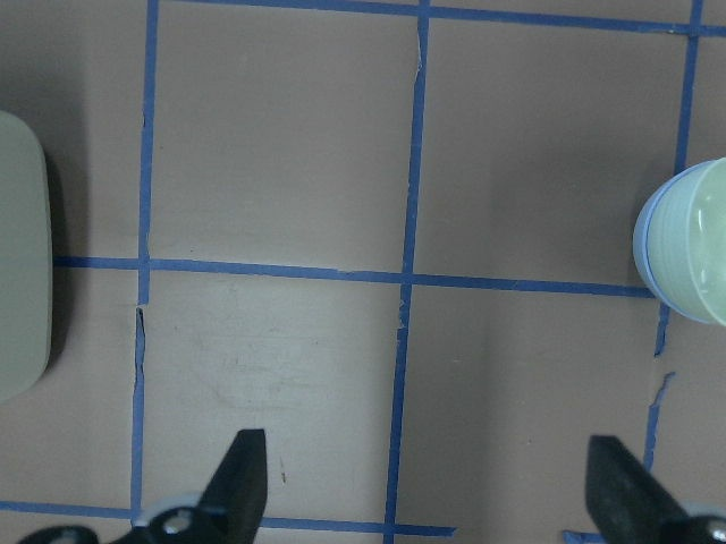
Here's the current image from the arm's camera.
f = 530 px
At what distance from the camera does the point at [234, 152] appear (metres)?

Looks like 0.475 metres.

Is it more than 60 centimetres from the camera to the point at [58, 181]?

No.

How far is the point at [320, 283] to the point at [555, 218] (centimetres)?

Close to 22.3 centimetres.

